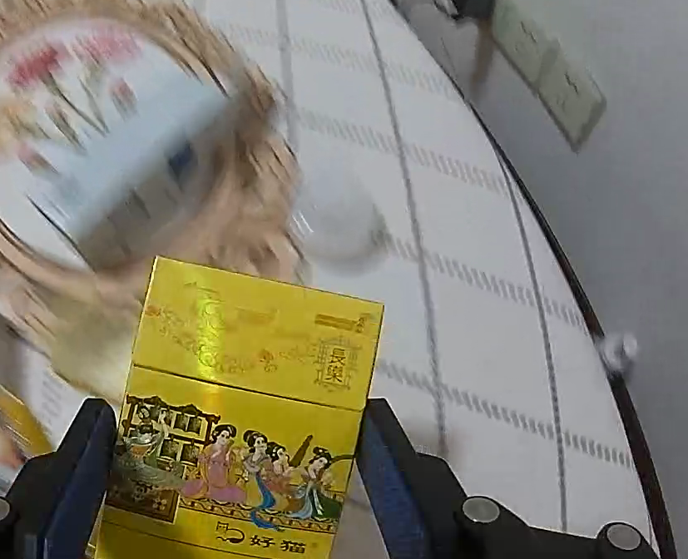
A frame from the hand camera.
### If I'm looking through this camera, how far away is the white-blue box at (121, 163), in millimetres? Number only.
216

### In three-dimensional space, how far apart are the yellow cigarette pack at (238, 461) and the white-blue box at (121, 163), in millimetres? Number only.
165

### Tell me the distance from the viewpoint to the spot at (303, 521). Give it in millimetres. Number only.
106

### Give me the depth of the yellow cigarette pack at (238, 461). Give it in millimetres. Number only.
105

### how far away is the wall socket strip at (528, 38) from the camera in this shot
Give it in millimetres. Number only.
576

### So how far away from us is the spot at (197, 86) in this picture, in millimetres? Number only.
239

